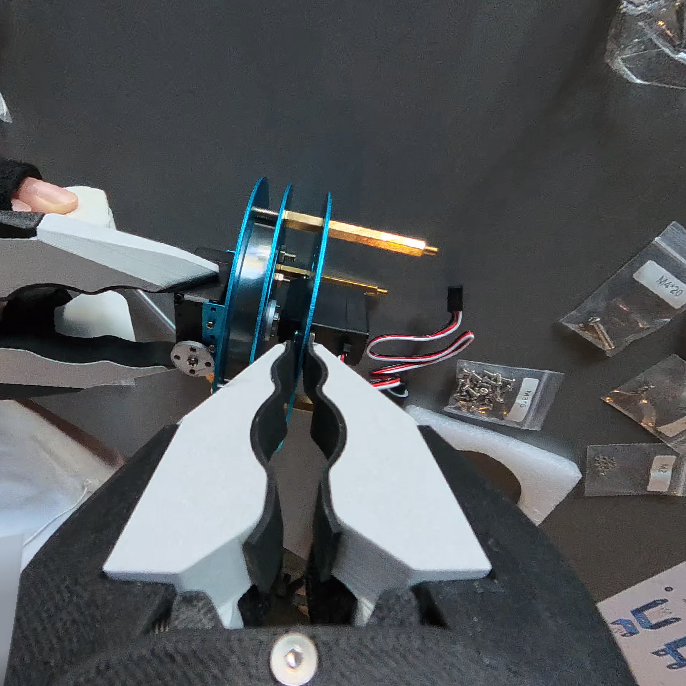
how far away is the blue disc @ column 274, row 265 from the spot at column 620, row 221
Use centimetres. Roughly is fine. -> Around 17 cm, point to point.
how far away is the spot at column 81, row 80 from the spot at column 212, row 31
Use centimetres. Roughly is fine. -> Around 8 cm, point to point.
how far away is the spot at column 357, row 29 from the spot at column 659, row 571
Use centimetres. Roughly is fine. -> Around 39 cm, point to point.
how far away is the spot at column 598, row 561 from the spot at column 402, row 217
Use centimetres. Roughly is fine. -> Around 29 cm, point to point.
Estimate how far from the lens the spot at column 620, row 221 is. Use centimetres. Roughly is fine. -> 22 cm, roughly.
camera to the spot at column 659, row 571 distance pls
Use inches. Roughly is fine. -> It's 12 in away.
